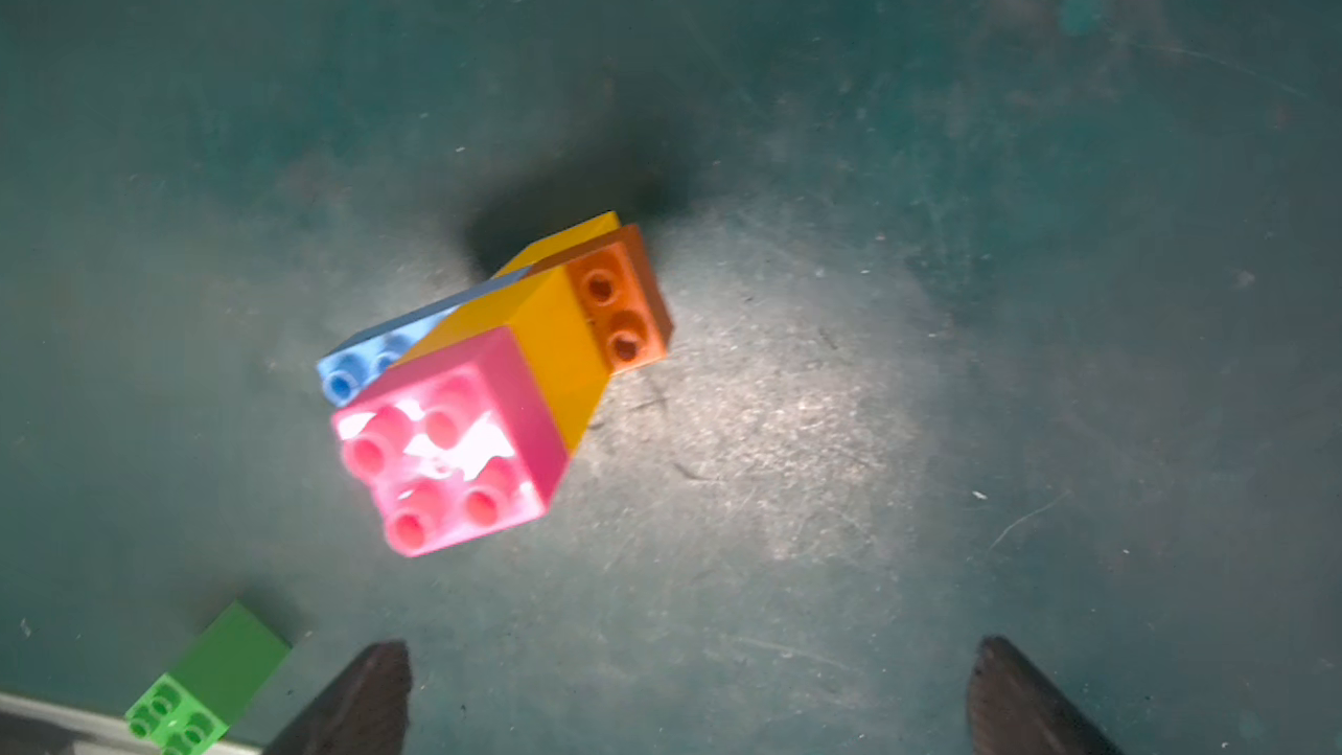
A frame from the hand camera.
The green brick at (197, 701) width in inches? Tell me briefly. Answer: Around 1.2 inches, I'd say.
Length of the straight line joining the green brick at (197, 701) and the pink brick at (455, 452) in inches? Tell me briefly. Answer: approx 9.1 inches
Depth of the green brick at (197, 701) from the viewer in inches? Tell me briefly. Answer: Depth: 10.7 inches.
